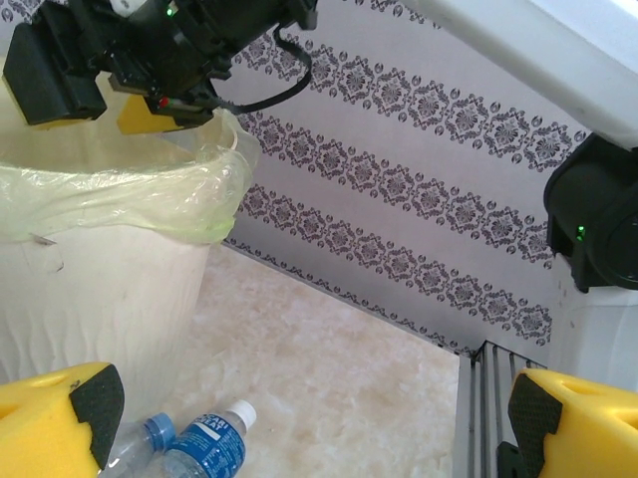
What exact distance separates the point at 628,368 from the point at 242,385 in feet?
1.256

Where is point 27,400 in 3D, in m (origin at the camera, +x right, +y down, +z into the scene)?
(-0.052, 0.029, 0.070)

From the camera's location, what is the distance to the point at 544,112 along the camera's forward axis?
533 millimetres

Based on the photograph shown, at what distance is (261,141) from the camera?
2.334ft

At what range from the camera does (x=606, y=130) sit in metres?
0.221

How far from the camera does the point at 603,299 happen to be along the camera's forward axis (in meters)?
0.254

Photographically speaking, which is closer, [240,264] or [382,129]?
[382,129]

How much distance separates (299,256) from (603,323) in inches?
21.99

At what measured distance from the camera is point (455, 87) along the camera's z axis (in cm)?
56.2

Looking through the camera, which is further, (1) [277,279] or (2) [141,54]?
(1) [277,279]

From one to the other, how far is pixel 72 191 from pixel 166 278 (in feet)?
0.353

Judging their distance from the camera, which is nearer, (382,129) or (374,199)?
(382,129)

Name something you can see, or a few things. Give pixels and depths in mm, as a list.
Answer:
- blue-labelled bottle (204, 448): 339 mm

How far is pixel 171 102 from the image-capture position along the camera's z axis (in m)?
0.273

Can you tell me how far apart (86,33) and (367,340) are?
52.3cm

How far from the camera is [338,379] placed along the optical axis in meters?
0.531

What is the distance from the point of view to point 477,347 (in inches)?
27.78

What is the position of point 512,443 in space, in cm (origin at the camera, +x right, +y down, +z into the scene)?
(26.7, 26.9, 51.7)
